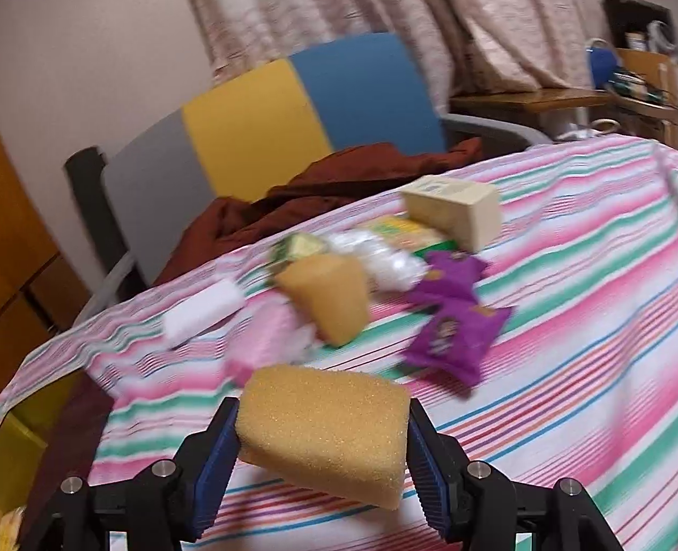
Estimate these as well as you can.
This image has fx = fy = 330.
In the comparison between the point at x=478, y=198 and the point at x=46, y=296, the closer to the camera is the point at x=478, y=198.
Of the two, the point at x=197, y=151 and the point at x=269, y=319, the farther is the point at x=197, y=151.
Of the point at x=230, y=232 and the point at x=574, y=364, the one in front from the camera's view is the point at x=574, y=364.
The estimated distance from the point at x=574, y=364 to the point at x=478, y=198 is 0.17 meters.
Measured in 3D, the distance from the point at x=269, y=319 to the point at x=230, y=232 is 0.46 meters.
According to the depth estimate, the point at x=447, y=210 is 0.30 meters from the camera.
